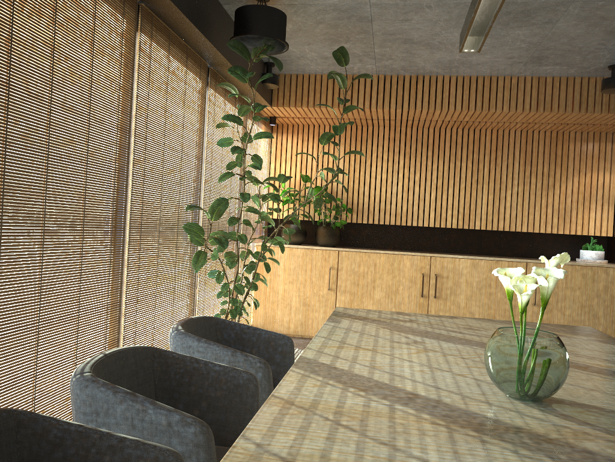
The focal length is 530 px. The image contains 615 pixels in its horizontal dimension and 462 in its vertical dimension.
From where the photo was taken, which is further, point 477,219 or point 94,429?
point 477,219

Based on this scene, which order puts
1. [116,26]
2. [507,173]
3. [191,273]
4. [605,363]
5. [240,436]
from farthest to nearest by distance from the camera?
[507,173] > [191,273] > [116,26] > [605,363] > [240,436]

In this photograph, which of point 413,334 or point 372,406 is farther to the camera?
point 413,334

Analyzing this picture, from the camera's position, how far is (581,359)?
2690mm

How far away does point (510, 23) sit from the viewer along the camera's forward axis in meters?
4.90

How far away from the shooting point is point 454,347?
2810mm

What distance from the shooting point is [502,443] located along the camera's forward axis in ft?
4.98

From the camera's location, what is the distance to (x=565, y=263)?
683 centimetres

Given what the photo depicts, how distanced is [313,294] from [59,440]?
5.84 m

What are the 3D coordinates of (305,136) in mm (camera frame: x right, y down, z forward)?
(-32, -1419, 7992)

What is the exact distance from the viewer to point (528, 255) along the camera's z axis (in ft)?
25.2

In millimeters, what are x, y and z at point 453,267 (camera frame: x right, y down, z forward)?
(1931, 482, 7061)

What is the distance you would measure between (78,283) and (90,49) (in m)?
1.44

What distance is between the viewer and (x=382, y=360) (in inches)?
95.5

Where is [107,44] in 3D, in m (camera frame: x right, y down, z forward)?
(-1.29, -1.20, 3.44)

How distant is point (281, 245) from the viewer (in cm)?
551

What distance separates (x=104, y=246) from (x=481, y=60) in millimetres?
4495

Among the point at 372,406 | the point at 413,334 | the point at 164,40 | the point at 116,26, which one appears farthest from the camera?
the point at 164,40

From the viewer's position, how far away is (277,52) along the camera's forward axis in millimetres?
4716

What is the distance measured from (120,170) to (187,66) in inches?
58.8

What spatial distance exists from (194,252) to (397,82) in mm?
3552

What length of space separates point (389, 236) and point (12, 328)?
596cm
